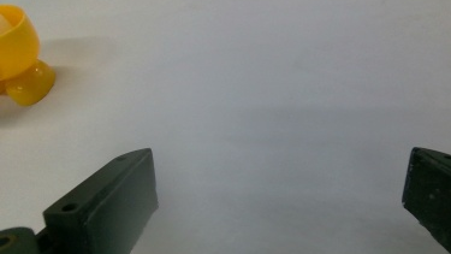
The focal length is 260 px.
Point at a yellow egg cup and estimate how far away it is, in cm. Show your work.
Location: (27, 76)
Endpoints: (27, 18), (27, 105)
Span in pixels = 105 − 18 = 87 px
True span ≈ 6.9 cm
Depth = focal length × true span ÷ span in pixels = 260 × 6.9 ÷ 87 = 20.6 cm
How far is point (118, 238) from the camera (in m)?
0.070
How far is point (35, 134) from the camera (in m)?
0.196
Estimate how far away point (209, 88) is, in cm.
19.4
